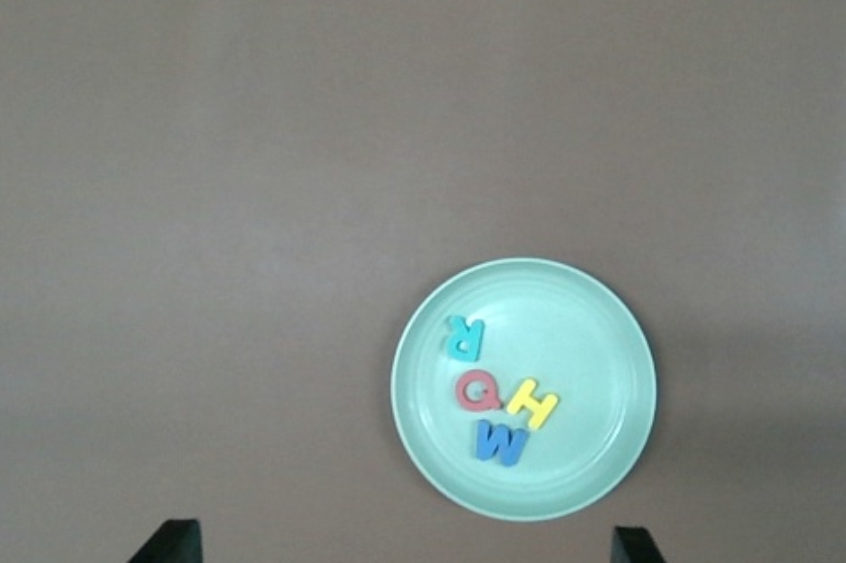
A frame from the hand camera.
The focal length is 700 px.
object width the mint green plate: 7.8 inches
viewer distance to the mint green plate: 21.3 inches
